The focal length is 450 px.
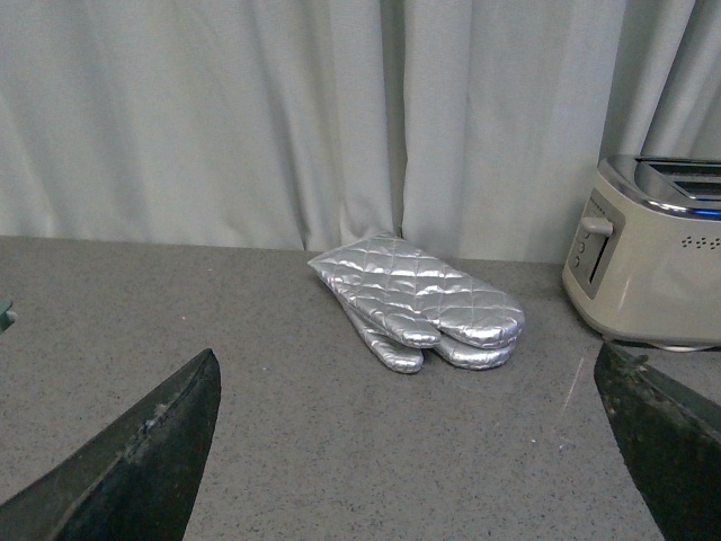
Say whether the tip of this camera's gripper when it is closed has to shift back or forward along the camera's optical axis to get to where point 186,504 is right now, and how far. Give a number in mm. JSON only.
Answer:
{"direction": "back", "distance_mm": 18}

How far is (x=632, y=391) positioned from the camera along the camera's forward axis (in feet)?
0.282

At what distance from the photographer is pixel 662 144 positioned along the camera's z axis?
0.583 m

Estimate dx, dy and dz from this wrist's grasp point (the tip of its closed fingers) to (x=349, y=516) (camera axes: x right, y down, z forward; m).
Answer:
(-0.018, 0.170, 0.249)

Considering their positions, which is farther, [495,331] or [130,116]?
[130,116]

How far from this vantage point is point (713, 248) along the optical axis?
0.443 meters

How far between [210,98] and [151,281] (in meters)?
0.261

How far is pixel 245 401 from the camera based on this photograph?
448mm

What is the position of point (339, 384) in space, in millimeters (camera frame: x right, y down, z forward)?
(-21, 113, 473)

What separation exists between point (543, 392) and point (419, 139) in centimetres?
34.4

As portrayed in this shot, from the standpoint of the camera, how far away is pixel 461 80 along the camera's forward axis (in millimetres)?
549

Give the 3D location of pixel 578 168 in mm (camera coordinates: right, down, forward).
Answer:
(291, -145, 596)

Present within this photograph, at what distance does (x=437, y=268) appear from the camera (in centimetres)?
60.1

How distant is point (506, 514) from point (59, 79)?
72.3 cm

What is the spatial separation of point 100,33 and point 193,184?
21.4 cm

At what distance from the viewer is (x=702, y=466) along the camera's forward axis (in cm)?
7.2

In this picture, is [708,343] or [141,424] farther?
[708,343]

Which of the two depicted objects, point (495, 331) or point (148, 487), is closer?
point (148, 487)

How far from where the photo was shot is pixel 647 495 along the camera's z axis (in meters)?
0.084

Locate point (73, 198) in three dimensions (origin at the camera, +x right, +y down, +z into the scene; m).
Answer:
(-0.440, -0.120, 0.685)

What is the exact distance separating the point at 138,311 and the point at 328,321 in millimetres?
243

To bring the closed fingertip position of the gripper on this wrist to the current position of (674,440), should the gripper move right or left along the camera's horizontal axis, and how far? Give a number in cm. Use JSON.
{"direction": "right", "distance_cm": 4.4}

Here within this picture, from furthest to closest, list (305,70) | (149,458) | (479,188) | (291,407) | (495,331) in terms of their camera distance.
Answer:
(479,188) → (305,70) → (495,331) → (291,407) → (149,458)

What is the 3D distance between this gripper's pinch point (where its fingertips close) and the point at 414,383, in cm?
39.1

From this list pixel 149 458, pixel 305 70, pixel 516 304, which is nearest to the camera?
pixel 149 458

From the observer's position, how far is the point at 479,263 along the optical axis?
689 mm

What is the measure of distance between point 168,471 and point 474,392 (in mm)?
428
